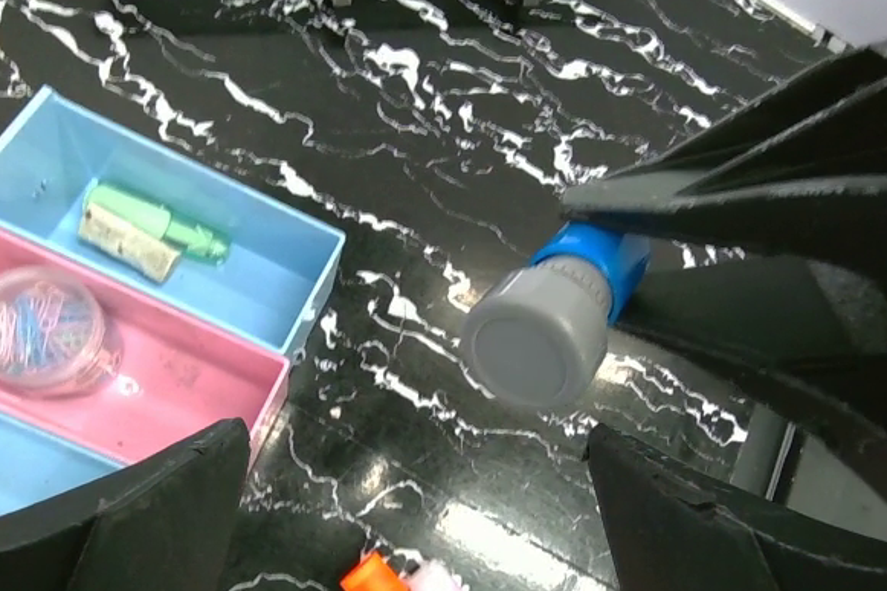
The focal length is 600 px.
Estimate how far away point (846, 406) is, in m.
0.125
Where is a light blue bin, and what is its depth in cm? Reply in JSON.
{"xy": [266, 295], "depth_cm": 36.6}
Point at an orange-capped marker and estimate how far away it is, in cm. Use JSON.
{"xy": [374, 588], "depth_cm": 32.6}
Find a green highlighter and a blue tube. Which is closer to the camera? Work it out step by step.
Green highlighter: pixel (154, 219), depth: about 34.7 cm
Blue tube: pixel (623, 255), depth: about 15.7 cm
Compare the depths: 15.7 < 34.7
Answer: blue tube
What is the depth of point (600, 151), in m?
0.449
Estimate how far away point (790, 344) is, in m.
0.135
